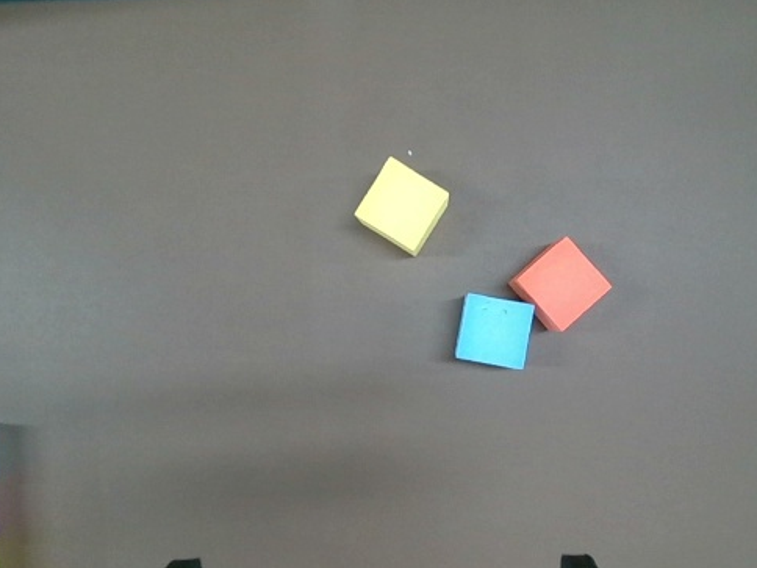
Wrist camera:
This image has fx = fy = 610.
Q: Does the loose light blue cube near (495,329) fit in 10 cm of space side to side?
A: Yep.
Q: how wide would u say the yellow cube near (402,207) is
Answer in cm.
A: 6.6
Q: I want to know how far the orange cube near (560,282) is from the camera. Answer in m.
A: 0.531
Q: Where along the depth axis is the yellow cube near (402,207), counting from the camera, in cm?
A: 52.9
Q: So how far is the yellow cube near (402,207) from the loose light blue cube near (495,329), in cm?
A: 13.4
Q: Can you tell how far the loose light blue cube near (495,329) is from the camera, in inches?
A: 21.1
